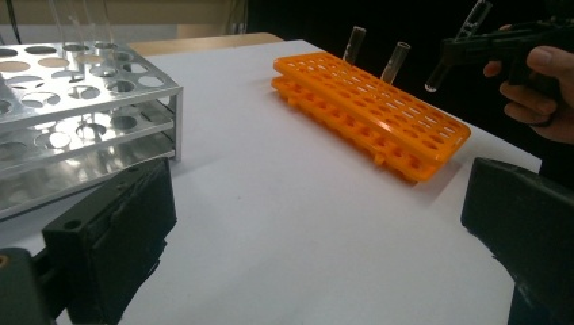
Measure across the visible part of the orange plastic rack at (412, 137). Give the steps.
Actual size ~ 23.3 cm
Opposite edges: (275, 69), (449, 158)
Size in pixels = sqrt((449 - 275)**2 + (158 - 69)**2) = 195 px
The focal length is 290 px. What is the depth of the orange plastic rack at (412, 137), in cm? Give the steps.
Distance = focal length * actual size / size in pixels = 290 * 23.3 / 195 = 34.7 cm
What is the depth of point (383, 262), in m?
0.235
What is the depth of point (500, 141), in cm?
46.7
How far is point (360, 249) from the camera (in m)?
0.239
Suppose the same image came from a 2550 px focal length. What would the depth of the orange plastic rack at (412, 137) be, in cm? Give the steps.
Distance = focal length * actual size / size in pixels = 2550 * 23.3 / 195 = 304.7 cm
